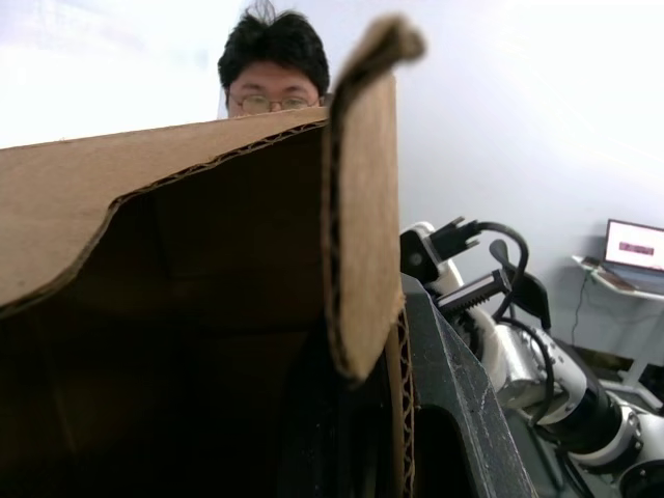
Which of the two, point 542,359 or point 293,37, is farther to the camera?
point 293,37

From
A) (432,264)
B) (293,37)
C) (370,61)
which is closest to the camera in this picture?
(370,61)

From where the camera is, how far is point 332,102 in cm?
6.3

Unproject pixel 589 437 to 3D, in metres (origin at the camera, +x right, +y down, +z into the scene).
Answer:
(0.209, 0.155, 0.328)

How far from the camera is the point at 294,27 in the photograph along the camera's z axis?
71.3 centimetres

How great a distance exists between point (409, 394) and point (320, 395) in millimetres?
14

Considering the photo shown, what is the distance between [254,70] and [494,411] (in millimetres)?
781

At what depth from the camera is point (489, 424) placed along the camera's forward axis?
61mm

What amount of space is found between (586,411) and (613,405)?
3.2 cm

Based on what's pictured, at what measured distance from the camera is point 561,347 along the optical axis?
1.140 ft

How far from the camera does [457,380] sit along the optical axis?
0.066 meters

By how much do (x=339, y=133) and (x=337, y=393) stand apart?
41mm

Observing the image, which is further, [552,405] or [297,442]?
[552,405]

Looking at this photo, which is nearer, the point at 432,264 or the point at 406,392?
the point at 406,392

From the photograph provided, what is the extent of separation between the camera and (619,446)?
326 mm

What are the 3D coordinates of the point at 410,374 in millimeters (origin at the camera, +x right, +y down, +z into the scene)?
(12, 20, 64)

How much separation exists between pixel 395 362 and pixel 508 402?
292mm

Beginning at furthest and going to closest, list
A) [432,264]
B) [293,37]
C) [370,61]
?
1. [293,37]
2. [432,264]
3. [370,61]

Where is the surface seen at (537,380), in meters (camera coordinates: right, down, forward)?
(0.155, 0.101, 0.307)

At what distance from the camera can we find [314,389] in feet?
0.217

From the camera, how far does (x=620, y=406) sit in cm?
34.0

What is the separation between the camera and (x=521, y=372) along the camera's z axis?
0.300 meters
